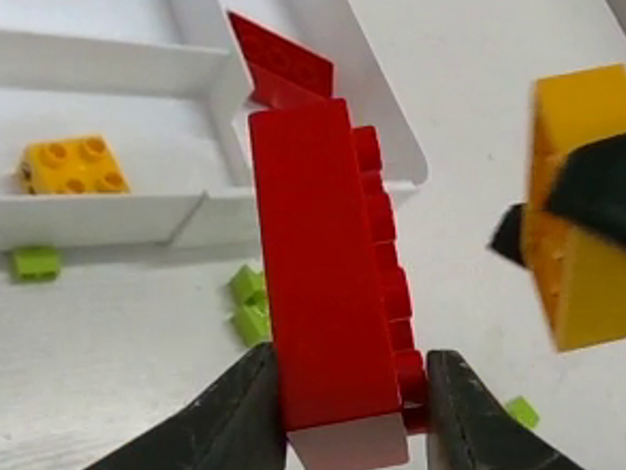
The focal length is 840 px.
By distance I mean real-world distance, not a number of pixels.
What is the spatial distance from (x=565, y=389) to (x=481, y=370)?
62 mm

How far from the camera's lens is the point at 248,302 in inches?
14.52

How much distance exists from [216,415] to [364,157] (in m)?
0.06

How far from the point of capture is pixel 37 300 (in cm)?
32.4

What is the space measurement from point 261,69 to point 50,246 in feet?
0.47

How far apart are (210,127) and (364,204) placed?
274mm

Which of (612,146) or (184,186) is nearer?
(612,146)

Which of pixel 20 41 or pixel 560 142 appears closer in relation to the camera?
pixel 560 142

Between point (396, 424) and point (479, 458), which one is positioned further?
point (396, 424)

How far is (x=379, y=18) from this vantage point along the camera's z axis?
0.55 meters

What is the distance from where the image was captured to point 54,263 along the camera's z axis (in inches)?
12.86

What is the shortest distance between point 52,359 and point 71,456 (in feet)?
0.12

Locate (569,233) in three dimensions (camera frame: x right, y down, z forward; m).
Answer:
(0.052, 0.000, 0.164)

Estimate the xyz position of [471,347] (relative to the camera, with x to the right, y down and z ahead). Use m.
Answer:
(0.084, 0.059, 0.435)

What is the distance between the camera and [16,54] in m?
0.35

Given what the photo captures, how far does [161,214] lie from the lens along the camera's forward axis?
340 mm

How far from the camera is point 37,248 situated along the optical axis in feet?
1.08

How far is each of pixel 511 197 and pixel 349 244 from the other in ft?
1.32

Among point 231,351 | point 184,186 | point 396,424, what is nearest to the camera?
point 396,424

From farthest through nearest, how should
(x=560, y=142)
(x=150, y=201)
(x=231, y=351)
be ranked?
(x=231, y=351)
(x=150, y=201)
(x=560, y=142)

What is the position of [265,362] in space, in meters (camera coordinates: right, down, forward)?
(-0.007, 0.021, 0.137)

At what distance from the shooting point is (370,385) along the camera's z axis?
133mm

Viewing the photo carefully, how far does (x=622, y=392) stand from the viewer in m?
0.49
